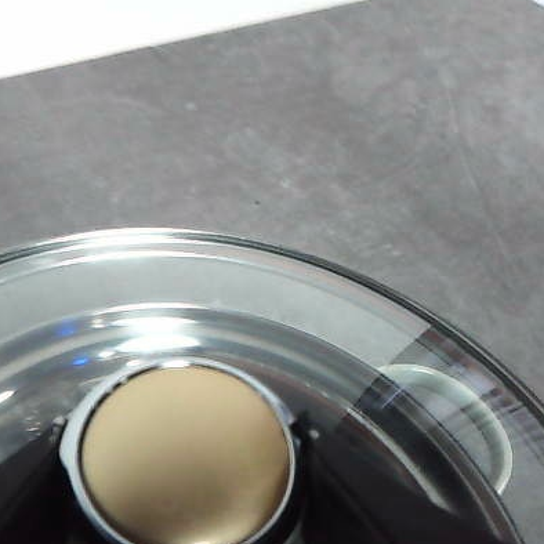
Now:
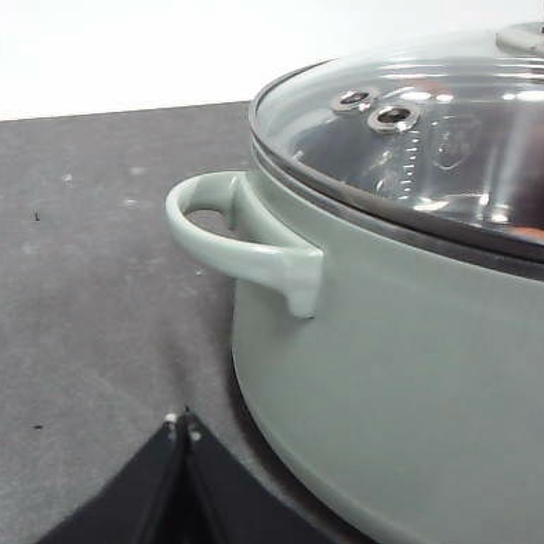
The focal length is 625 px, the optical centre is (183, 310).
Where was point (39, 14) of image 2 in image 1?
out of view
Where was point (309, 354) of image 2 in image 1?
out of view
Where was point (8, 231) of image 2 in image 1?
out of view
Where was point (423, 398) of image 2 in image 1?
out of view
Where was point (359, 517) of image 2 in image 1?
out of view
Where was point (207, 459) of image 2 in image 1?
on the gripper
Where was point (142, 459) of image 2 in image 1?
on the gripper
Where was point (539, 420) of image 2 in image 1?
out of view
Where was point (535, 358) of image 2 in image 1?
out of view
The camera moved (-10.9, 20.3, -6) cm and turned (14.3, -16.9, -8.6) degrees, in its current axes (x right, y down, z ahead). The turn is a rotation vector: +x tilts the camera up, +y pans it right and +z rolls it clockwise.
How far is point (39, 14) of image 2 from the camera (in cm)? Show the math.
Match in image 1: out of view, so can't triangulate
Depth ~ 69.2 cm
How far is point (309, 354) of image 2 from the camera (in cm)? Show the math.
Match in image 1: out of view, so can't triangulate
Depth ~ 21.5 cm
